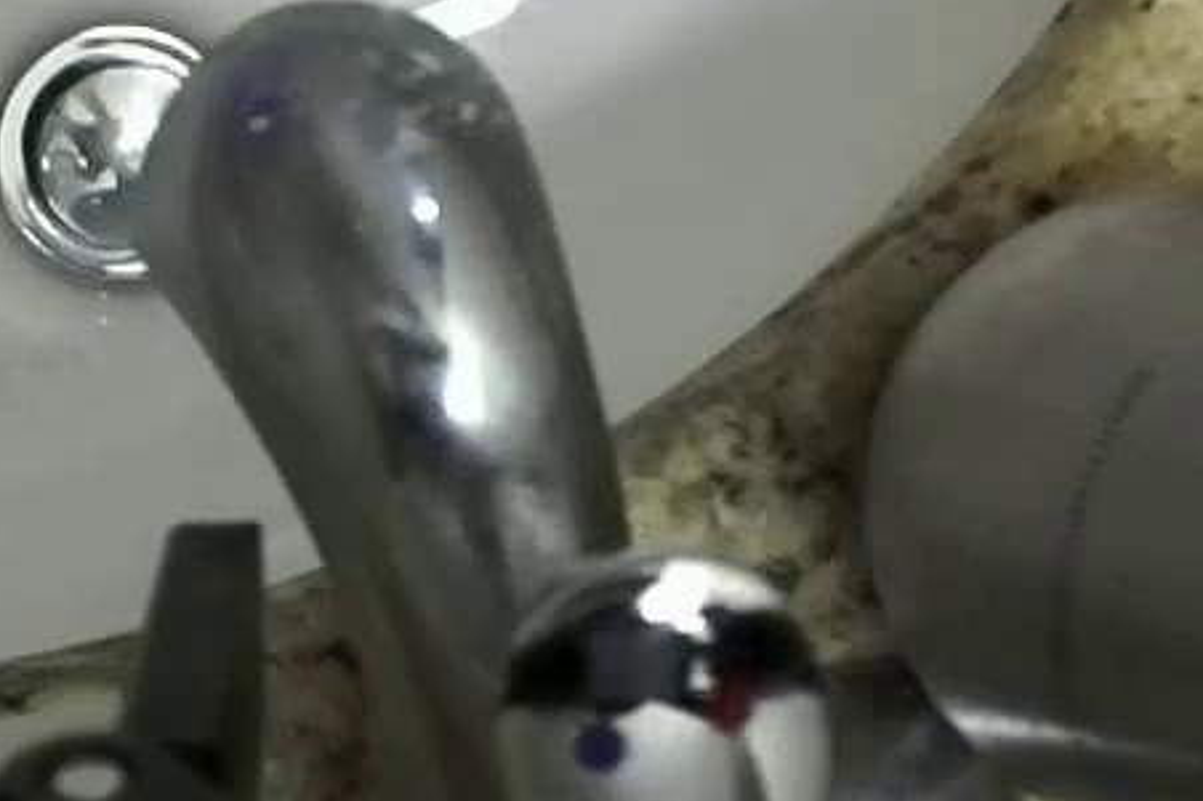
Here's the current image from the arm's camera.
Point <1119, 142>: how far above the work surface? Its height is 0.0 centimeters.
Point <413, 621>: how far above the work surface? Its height is 7.5 centimeters.
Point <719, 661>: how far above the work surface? It's 12.6 centimeters up.
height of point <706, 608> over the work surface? Its height is 12.4 centimeters.
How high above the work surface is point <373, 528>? It's 7.5 centimeters up.
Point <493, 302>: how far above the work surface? Its height is 7.5 centimeters.
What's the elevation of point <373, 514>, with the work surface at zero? It's 7.6 centimeters up.
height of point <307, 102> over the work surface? It's 6.6 centimeters up.
